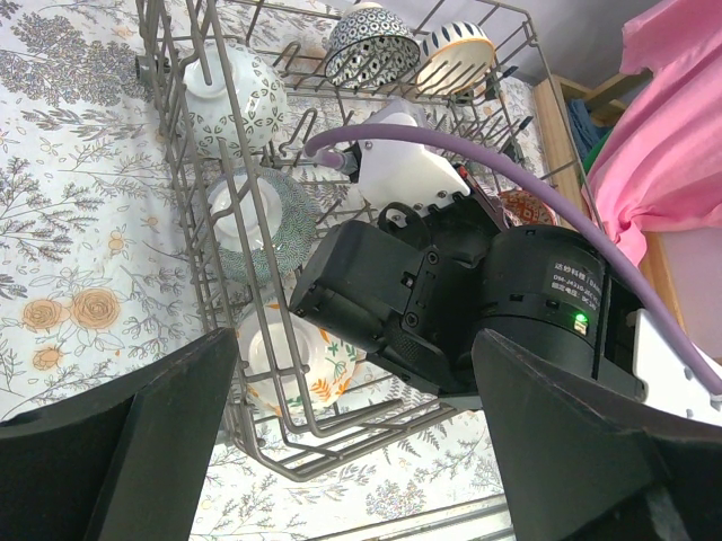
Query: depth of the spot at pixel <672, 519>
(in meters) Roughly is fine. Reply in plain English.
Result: The spot at pixel <672, 519> has a depth from the camera of 0.06 m.
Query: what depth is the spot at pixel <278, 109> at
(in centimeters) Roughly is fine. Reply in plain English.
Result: Relative to the camera, the spot at pixel <278, 109> sits at a depth of 42 cm.
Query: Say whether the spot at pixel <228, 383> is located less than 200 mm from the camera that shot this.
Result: yes
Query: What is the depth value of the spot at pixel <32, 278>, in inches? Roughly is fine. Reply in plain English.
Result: Relative to the camera, the spot at pixel <32, 278> sits at a depth of 15 in.
